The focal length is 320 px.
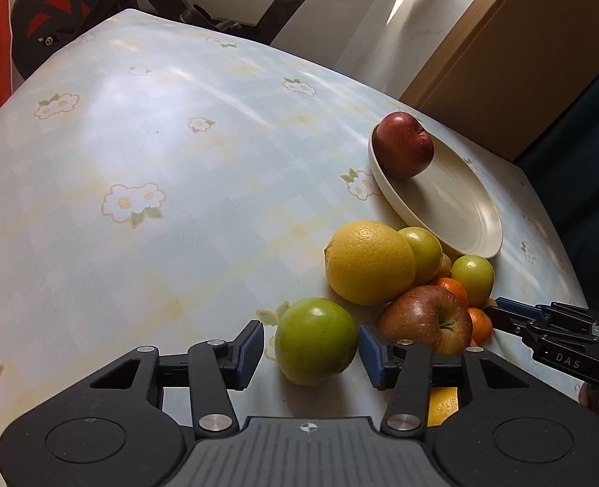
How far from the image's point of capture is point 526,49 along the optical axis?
0.389 meters

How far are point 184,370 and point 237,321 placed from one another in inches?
3.67

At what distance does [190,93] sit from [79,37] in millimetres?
223

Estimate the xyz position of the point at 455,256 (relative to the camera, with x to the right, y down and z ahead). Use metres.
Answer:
(0.144, 0.012, 0.270)

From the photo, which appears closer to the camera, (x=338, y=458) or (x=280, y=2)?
(x=338, y=458)

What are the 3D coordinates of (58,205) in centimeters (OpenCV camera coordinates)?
(-16.5, -2.7, 17.1)

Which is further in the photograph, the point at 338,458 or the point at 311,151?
the point at 311,151

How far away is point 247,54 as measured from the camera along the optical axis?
1.235 ft

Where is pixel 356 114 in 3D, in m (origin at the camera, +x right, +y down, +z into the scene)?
(0.073, -0.168, 0.387)

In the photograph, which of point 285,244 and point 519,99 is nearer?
point 285,244

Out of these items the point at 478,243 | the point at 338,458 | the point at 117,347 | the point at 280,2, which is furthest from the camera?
the point at 280,2

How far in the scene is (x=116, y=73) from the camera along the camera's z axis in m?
0.261

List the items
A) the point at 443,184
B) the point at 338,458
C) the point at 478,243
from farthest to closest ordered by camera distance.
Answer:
the point at 443,184 > the point at 478,243 > the point at 338,458

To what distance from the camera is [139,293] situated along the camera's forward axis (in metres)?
0.170

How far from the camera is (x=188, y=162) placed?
0.771 ft

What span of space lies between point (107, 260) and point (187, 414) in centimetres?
10.2

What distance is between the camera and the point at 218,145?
0.258 metres

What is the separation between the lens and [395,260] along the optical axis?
19.2 centimetres

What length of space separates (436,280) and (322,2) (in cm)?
100.7

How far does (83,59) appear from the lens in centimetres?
25.5

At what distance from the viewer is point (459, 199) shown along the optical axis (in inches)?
14.47

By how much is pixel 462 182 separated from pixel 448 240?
125 millimetres

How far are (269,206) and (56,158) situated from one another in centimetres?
17.8
